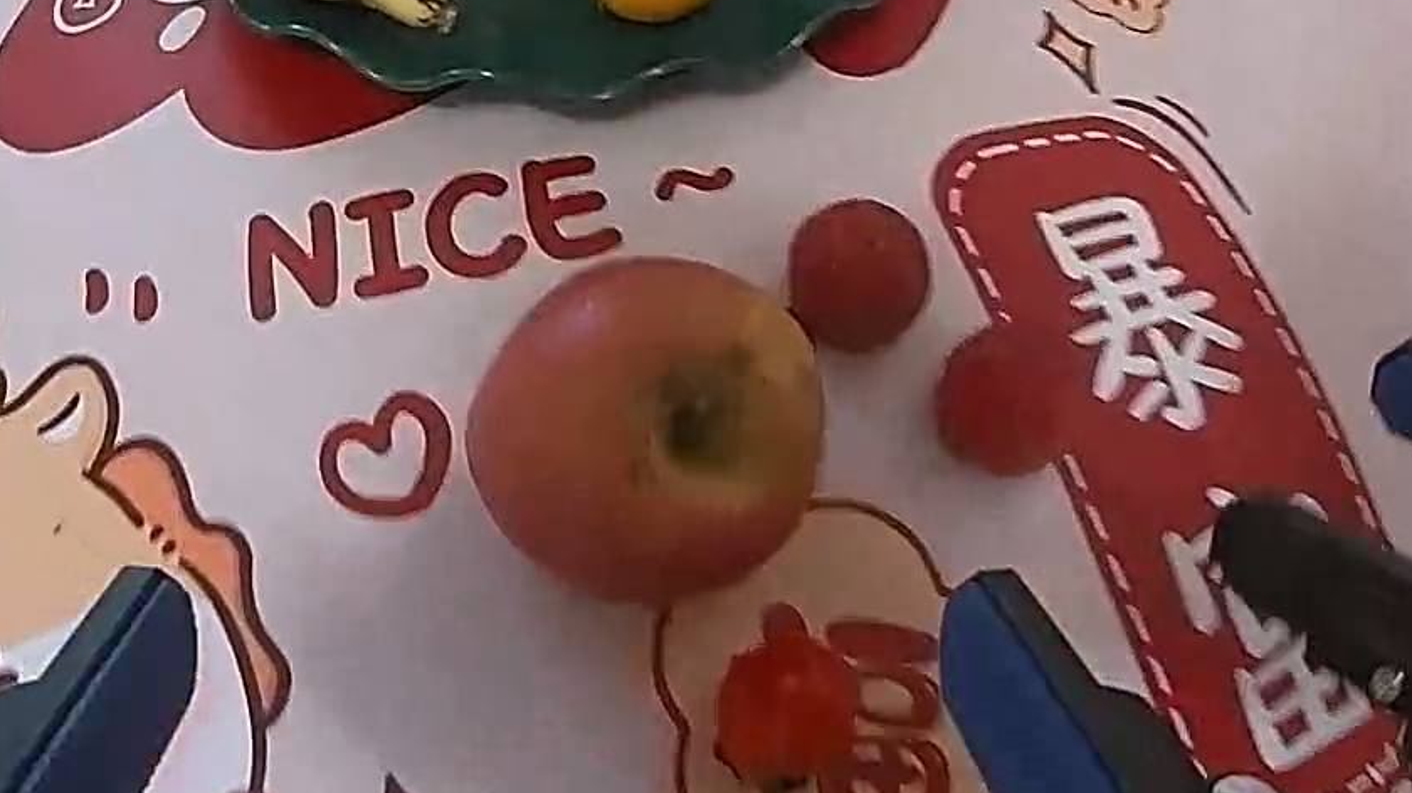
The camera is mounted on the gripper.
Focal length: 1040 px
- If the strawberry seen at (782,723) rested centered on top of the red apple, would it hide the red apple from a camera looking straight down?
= no
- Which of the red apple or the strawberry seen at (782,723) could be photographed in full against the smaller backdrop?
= the strawberry
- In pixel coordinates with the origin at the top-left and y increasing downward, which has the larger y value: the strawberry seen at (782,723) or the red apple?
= the strawberry
